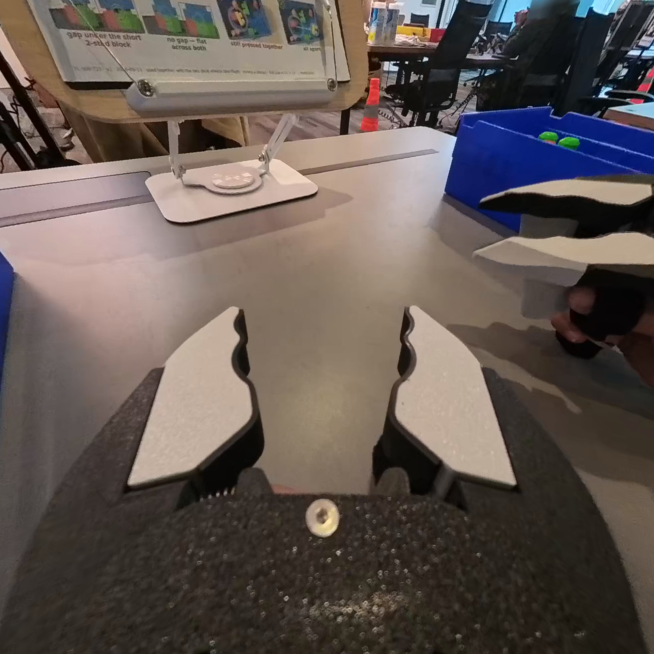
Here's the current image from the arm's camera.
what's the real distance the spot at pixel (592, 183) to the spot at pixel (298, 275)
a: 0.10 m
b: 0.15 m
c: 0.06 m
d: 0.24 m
d
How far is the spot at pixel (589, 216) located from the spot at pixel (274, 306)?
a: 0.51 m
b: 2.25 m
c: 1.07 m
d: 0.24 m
d
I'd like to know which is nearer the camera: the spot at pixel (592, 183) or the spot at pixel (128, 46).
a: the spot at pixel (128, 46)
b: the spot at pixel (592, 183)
b
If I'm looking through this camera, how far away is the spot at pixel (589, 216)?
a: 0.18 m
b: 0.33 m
a
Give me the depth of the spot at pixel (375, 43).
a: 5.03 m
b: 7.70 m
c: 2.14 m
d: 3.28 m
c
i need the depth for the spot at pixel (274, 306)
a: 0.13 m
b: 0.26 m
b
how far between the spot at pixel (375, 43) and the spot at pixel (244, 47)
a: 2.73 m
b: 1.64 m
a
